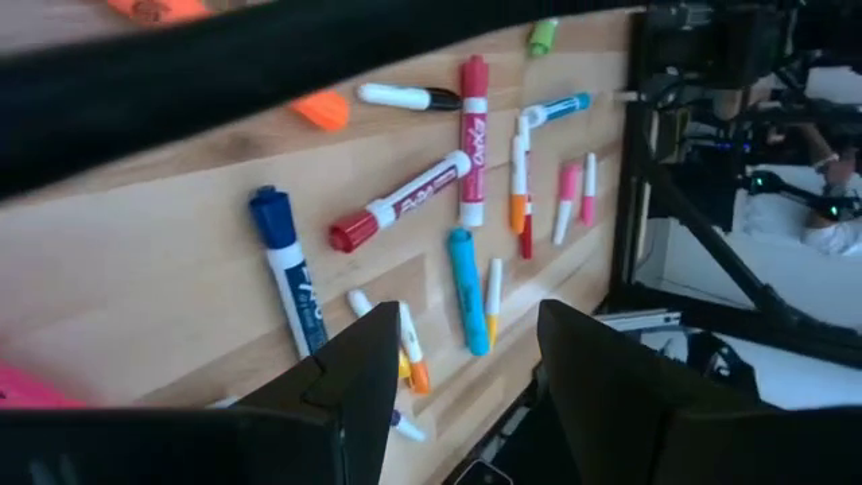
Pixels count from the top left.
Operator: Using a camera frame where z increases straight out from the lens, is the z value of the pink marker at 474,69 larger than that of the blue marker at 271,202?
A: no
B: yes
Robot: B
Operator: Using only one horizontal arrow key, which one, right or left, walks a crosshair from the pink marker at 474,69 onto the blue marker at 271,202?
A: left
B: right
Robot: A
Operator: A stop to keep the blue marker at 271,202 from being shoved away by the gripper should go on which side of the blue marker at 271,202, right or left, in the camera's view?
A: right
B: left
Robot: B
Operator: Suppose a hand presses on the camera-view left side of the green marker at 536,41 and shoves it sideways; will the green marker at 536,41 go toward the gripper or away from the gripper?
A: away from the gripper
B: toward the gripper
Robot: A
